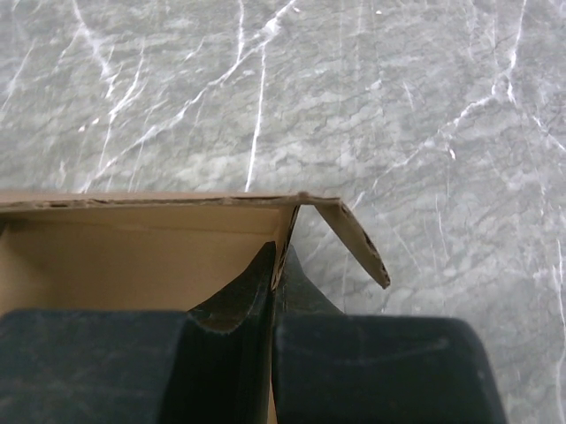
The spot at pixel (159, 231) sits 228 millimetres from the camera.
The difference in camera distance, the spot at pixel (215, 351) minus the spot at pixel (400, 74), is -251 millimetres.
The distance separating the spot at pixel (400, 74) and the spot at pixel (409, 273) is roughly 171 millimetres.
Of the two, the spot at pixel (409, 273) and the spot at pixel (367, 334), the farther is the spot at pixel (409, 273).
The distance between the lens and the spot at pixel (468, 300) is 235 millimetres.
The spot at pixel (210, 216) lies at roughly 216 millimetres from the camera.
